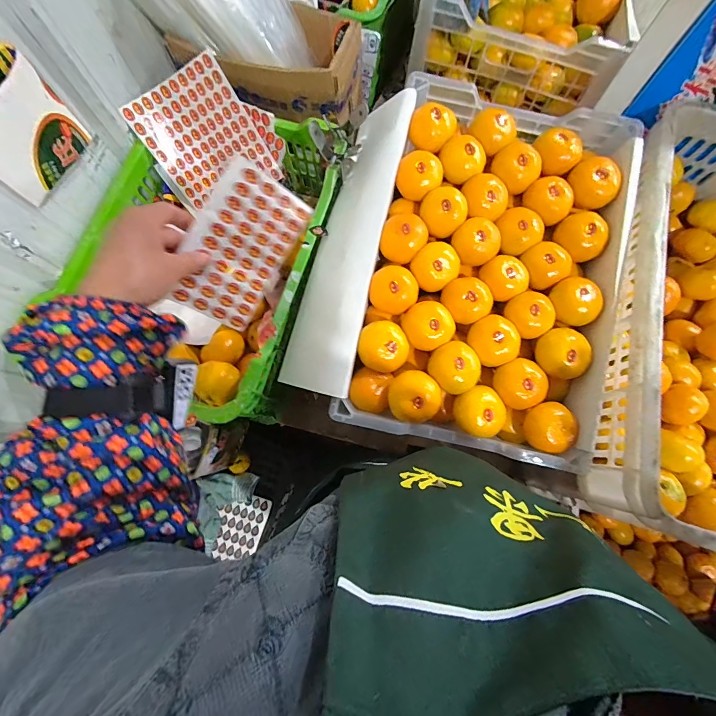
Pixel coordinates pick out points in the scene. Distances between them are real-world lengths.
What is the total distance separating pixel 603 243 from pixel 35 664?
63.2cm

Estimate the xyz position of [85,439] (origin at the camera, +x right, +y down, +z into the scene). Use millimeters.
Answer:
(-196, 57, 266)

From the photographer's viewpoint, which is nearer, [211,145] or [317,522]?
[317,522]

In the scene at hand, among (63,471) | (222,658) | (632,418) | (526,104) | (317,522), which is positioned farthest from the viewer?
(526,104)

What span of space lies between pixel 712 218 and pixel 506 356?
1.481ft

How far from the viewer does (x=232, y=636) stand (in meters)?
0.154

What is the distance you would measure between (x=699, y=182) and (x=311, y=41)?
68.2 cm

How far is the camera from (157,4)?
0.473 metres

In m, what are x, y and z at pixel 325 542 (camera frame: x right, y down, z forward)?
(-0.018, 0.104, 0.205)

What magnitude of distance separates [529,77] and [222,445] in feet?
2.602

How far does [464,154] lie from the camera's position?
0.471 m

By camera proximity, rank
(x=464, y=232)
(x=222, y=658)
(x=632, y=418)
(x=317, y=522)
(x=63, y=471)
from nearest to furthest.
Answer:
(x=222, y=658) → (x=317, y=522) → (x=63, y=471) → (x=632, y=418) → (x=464, y=232)

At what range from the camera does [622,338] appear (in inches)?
17.71

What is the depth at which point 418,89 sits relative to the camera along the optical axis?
18.65 inches

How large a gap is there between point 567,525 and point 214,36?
71.7 cm

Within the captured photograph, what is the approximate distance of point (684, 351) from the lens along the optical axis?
1.712 ft

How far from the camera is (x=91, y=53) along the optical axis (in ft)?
1.476

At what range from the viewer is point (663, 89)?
1.501ft

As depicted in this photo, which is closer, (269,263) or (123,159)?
(269,263)

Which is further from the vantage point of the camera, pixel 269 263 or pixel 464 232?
pixel 464 232

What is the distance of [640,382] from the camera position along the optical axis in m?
0.374

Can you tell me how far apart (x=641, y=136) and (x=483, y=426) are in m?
0.446

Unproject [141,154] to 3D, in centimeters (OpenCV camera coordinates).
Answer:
(-32.9, -31.3, 54.1)
